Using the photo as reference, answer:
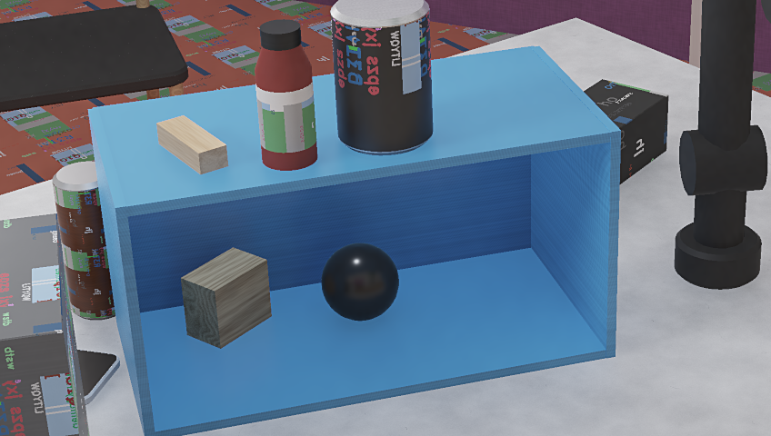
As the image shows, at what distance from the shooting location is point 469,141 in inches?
51.22

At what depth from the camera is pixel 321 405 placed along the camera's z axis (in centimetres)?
134.7

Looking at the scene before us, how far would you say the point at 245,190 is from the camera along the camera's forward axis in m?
1.25

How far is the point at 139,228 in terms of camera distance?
144.5 centimetres

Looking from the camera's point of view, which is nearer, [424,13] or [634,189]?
[424,13]

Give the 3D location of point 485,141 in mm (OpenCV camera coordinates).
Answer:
(77, -59, 1300)

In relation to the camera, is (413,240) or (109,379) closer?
(109,379)

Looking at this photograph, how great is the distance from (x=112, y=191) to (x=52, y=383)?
0.21m

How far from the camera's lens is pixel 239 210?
1.46 meters

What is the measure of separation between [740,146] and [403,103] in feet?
1.12

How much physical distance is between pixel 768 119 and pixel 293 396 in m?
0.71

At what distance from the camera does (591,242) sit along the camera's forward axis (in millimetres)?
1389

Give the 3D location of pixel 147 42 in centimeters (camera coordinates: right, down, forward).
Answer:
(-48.1, -35.6, 341.6)

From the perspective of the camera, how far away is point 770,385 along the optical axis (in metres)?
1.35

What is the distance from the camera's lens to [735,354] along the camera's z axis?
139.6 centimetres

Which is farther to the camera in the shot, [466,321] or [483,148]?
[466,321]

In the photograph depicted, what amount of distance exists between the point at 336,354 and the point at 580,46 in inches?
29.00

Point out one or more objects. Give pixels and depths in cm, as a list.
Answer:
- can [382,74]: 124.9 cm
- block [226,297]: 141.1 cm
